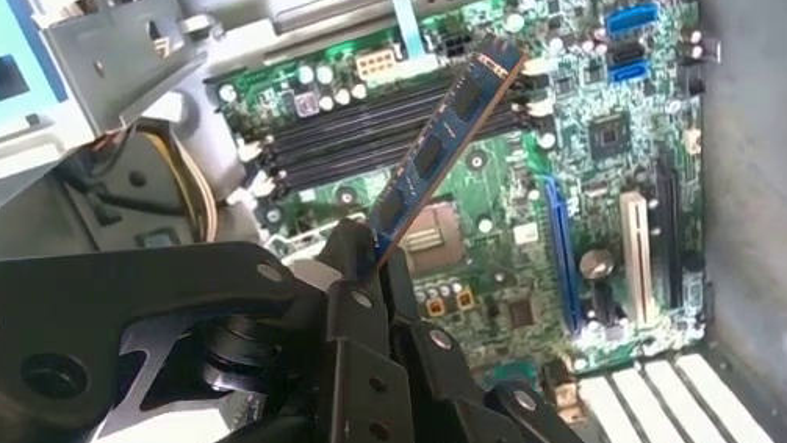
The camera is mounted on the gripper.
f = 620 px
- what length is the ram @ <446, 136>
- Approx. 5.1 cm
